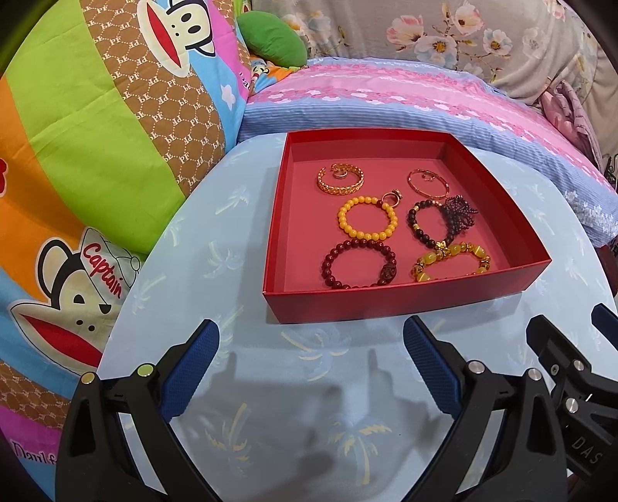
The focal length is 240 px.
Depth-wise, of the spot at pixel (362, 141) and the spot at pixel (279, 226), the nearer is the spot at pixel (279, 226).
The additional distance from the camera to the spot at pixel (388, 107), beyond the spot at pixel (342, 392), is 241 millimeters.
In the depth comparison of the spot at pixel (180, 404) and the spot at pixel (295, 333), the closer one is the spot at pixel (180, 404).
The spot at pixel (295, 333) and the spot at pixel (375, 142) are 268 millimeters apart.
